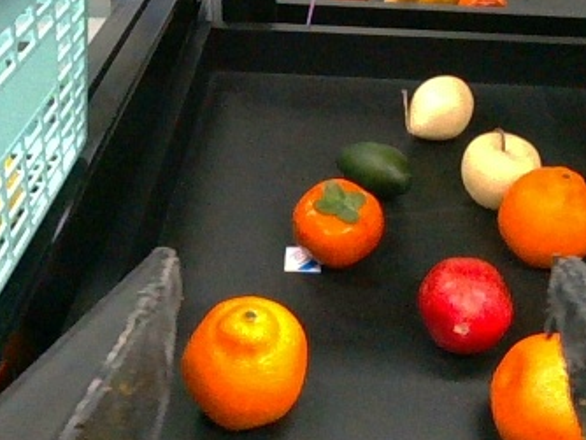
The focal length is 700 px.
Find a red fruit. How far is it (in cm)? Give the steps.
Pixel: (464, 291)
Edge pixels: (465, 258), (465, 353)
Apparent size = 353 - 258 = 95 px
True size ≈ 7.8 cm
Distance from the camera = focal length * true size / apparent size = 700 * 7.8 / 95 = 57.5 cm
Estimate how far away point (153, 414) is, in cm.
9.4
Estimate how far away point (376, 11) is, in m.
1.079
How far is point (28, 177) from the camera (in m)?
0.445
